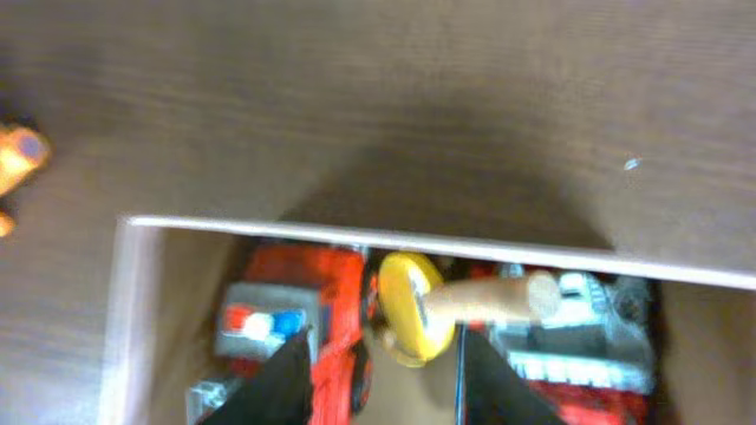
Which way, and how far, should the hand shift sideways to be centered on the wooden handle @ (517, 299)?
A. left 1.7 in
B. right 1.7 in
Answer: B.
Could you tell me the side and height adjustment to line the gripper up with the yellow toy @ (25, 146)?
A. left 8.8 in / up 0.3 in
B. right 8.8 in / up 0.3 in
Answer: A.
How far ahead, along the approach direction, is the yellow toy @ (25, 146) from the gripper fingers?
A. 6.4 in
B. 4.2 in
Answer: A.
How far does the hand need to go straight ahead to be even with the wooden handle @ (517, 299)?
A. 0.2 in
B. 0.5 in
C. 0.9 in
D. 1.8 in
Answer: C.
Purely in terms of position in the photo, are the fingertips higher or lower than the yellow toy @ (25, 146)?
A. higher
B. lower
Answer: B.
